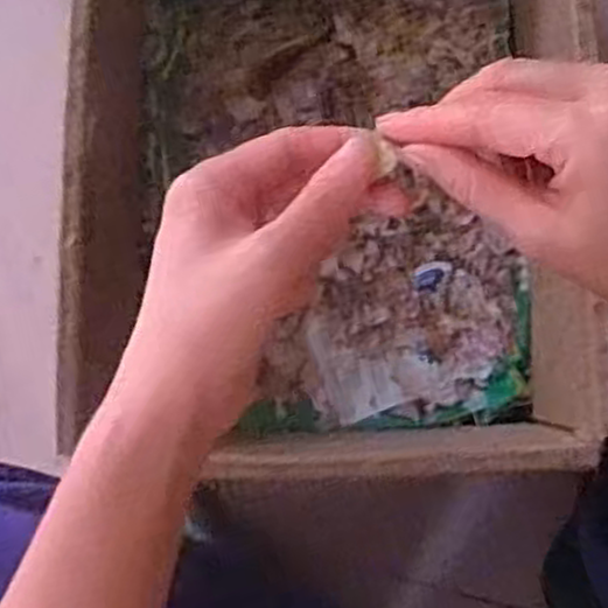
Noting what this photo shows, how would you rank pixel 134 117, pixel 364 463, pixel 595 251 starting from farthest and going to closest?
pixel 134 117 > pixel 364 463 > pixel 595 251

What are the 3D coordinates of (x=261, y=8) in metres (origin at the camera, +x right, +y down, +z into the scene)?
(-0.038, -0.261, 0.772)

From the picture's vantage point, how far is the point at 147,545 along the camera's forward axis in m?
0.31

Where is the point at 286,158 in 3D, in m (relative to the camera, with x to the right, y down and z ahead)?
(-0.007, -0.055, 0.332)

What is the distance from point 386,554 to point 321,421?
133 mm

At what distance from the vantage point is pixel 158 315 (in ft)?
1.01

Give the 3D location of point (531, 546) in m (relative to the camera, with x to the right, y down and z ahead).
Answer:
(0.189, 0.199, 0.760)

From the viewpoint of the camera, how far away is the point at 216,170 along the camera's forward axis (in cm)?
32.6

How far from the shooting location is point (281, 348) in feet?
2.39

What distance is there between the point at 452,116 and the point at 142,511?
165 millimetres

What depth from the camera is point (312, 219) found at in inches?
12.36

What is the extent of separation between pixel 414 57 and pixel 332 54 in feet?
0.24

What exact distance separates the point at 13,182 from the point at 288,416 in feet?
1.08

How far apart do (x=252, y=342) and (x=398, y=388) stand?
16.93 inches

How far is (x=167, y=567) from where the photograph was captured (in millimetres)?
329

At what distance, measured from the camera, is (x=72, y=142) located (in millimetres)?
561

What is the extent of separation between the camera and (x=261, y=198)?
33.3 centimetres

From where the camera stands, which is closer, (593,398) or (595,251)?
(595,251)

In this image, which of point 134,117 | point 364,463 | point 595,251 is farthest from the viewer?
point 134,117

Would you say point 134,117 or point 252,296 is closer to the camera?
point 252,296

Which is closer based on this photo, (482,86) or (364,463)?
(482,86)

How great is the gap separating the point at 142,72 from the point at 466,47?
275 mm

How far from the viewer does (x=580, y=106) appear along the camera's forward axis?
26.2 cm
